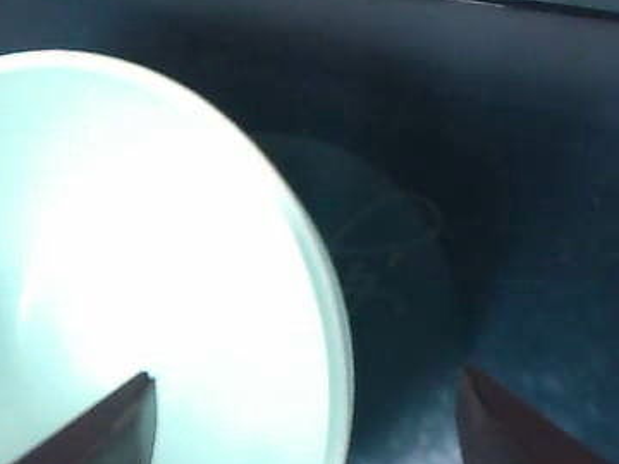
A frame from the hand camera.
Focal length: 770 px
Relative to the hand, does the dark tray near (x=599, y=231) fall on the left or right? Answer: right
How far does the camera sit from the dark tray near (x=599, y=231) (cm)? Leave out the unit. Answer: 16.2
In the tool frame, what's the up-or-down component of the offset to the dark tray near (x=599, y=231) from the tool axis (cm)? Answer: 0.9 up
